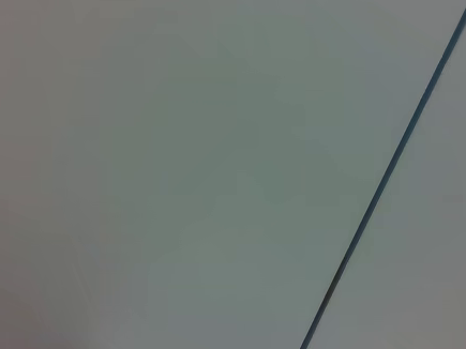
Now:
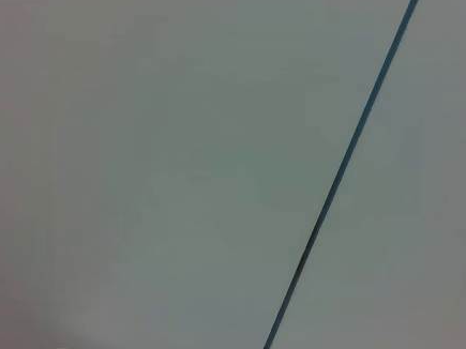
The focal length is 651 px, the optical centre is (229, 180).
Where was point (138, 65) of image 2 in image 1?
[179, 98]
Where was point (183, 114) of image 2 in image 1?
[220, 146]
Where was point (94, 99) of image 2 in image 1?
[135, 128]
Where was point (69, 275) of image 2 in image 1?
[99, 297]
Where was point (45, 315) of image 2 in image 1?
[73, 335]
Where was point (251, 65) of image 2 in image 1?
[288, 103]
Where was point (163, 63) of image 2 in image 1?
[203, 97]
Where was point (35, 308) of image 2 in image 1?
[64, 328]
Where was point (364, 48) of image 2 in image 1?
[399, 92]
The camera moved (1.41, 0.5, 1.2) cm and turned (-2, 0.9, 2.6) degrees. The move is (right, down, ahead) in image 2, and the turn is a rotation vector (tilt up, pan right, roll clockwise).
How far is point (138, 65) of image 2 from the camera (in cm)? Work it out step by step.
Same point in image 1: (179, 98)
Lens distortion: small
Without the rotation = (179, 98) rotated by (2, -0.9, -2.6) degrees = (164, 77)
Parallax in x = 164 - 138 = 26 px
Pixels from centre = 164 - 229 = -65 px
Depth = (focal length · move right - pixels from centre · move ahead) / parallax = (651 · 1.41 - (-65) · 1.2) / 26 = (917.91 - (-78)) / 26 = 995.91 / 26 = 38.3 cm
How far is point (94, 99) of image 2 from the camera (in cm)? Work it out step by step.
Same point in image 1: (135, 128)
Lens distortion: small
Without the rotation = (135, 128) rotated by (2, -0.9, -2.6) degrees = (121, 109)
Parallax in x = 121 - 94 = 27 px
Pixels from centre = 121 - 229 = -108 px
Depth = (focal length · move right - pixels from centre · move ahead) / parallax = (651 · 1.41 - (-108) · 1.2) / 27 = (917.91 - (-129.6)) / 27 = 1047.51 / 27 = 38.8 cm
